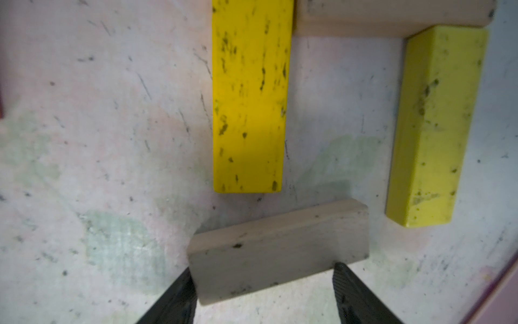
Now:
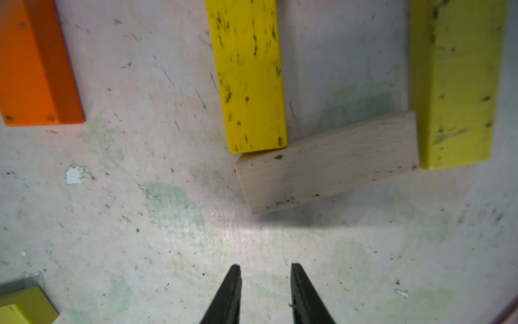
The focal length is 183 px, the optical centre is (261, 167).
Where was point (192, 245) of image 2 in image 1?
[144, 293]
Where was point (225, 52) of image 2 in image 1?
[227, 79]
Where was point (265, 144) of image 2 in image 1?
[257, 187]
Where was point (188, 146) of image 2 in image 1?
[159, 172]
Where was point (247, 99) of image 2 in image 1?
[244, 135]
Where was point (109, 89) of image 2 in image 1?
[52, 83]
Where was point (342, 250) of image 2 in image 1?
[316, 297]
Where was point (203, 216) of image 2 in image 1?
[165, 258]
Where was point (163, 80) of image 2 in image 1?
[137, 88]
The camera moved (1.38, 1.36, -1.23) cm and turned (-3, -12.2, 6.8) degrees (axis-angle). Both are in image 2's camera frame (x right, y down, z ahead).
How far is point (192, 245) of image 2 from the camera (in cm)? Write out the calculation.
In image 1: (144, 293)
Lens distortion: small, but non-square pixels can throw off triangulation
Depth by eye ~ 12.2 cm
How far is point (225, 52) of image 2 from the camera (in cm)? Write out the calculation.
In image 1: (227, 79)
Lens distortion: small, but non-square pixels can throw off triangulation
Depth by eye ~ 8.1 cm
